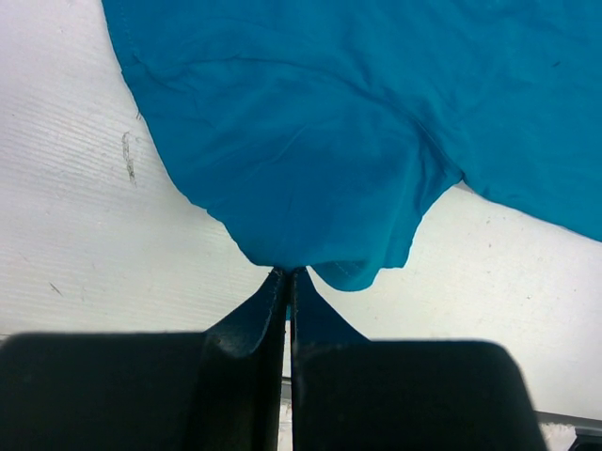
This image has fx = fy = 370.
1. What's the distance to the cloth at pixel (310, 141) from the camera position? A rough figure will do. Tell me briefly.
Depth: 209 mm.
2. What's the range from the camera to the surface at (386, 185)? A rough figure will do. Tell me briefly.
Approximately 221 mm.
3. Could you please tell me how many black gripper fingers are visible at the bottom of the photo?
Two fingers
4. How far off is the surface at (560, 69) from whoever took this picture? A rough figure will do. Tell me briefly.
Looks like 234 mm.
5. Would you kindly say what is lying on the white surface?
A teal cloth is lying on the white surface.
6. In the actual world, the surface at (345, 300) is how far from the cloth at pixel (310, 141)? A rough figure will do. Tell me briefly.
~113 mm
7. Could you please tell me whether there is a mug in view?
No, there is no mug in view.
